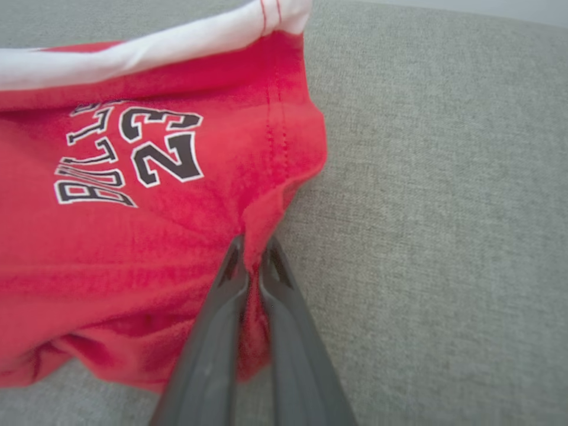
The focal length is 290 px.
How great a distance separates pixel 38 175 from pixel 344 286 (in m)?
0.12

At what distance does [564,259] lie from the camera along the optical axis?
0.10 meters

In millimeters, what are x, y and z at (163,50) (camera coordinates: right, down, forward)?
(-44, -59, 100)

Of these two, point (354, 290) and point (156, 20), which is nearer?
point (354, 290)

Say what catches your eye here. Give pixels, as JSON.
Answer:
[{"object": "stitched leg hem", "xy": [279, 118]}]

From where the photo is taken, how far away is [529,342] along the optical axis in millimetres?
87

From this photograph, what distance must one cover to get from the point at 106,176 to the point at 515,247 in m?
0.15

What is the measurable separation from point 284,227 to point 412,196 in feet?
0.15

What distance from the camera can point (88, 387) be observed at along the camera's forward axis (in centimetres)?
8.1

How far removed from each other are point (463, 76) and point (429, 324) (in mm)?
113

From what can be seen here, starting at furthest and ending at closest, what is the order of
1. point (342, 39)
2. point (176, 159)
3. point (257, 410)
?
point (342, 39), point (176, 159), point (257, 410)

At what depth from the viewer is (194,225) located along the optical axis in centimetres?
9.8

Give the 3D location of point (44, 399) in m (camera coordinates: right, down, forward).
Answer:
(-0.072, 0.056, 0.079)

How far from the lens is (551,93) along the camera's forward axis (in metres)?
0.13

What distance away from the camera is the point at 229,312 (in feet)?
0.22

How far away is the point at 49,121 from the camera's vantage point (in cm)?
11.3

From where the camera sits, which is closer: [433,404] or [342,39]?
[433,404]

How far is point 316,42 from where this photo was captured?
14.5 cm
